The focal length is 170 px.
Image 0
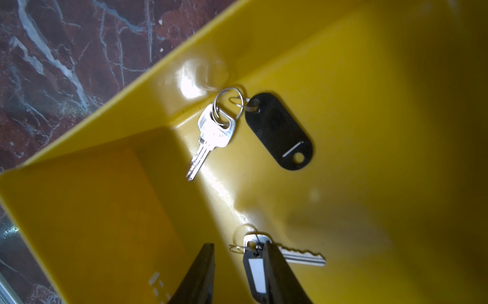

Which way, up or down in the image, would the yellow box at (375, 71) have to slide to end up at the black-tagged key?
down

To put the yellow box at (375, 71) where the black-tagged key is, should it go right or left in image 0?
left

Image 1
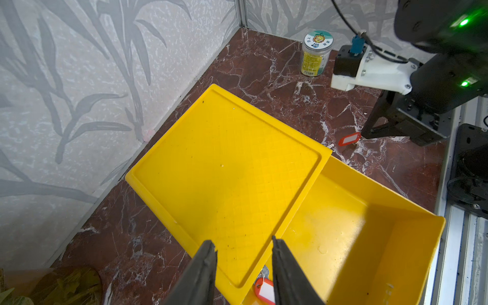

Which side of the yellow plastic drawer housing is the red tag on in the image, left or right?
right

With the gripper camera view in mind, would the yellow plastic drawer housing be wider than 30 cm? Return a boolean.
false

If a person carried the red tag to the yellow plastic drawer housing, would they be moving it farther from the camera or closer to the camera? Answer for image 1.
closer

